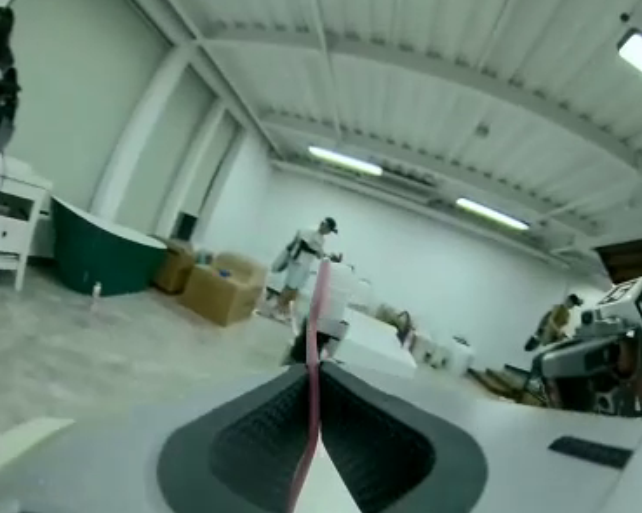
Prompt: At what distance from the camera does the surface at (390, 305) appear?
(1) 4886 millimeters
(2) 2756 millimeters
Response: 1

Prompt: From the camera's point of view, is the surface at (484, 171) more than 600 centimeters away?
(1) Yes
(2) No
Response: 2

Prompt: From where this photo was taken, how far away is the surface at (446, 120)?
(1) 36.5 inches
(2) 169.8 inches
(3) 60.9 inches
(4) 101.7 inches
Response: 4

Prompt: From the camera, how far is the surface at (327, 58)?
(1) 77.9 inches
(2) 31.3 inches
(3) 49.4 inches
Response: 1

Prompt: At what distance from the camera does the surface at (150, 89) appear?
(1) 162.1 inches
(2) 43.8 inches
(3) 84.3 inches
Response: 3

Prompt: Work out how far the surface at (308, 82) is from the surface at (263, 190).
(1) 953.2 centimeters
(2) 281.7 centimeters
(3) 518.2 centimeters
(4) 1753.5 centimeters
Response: 2

